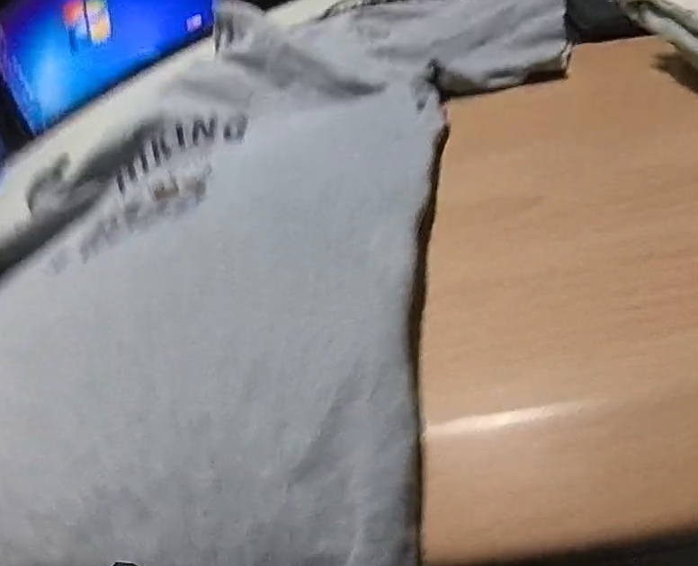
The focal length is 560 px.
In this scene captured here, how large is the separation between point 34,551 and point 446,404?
16.1 centimetres

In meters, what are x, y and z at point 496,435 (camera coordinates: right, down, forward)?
(0.035, 0.035, 0.125)

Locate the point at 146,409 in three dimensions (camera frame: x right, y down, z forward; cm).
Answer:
(-7.4, 4.3, 19.0)

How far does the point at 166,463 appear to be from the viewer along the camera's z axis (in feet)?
0.545

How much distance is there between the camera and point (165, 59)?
0.874m

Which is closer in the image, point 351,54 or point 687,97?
point 687,97

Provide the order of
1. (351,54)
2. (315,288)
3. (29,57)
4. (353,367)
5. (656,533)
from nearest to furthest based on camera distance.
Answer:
(656,533)
(353,367)
(315,288)
(351,54)
(29,57)

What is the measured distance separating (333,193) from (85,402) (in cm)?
14.5

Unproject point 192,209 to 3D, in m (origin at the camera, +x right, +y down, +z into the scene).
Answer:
(-0.099, -0.049, 0.345)

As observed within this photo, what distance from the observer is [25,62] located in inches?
35.11

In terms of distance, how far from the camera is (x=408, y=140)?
0.285 metres

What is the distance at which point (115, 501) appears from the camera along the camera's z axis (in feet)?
0.537

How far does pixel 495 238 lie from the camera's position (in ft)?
0.635

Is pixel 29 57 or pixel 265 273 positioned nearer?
pixel 265 273

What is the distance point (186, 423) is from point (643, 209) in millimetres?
172

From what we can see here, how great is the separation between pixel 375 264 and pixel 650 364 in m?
0.102

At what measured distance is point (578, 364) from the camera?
132 mm

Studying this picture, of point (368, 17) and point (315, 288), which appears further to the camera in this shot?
point (368, 17)

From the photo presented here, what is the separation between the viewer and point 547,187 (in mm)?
209

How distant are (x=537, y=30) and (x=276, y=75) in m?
0.224

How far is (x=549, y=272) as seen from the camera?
166mm

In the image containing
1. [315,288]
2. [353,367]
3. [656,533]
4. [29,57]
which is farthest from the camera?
[29,57]

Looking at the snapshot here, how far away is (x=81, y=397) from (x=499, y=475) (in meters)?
0.179
